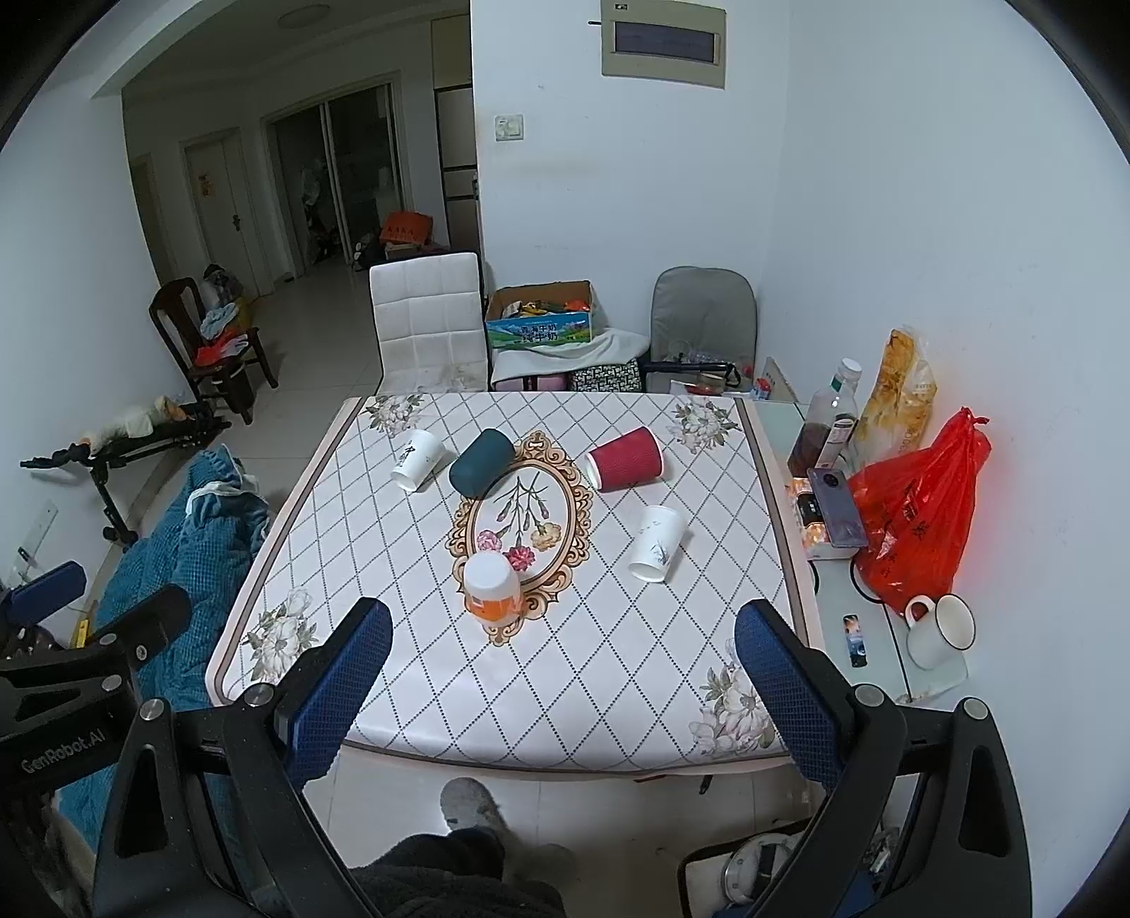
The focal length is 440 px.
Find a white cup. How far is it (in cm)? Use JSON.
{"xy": [661, 527], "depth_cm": 58.5}
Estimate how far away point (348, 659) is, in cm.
8.7
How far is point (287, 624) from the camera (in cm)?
53.8
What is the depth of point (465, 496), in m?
0.696
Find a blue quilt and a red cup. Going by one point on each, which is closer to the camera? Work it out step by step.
Blue quilt: pixel (202, 553), depth ≈ 84.0 cm
Red cup: pixel (629, 460), depth ≈ 68.2 cm
Depths: 68.2 < 84.0
Closer to the camera: red cup
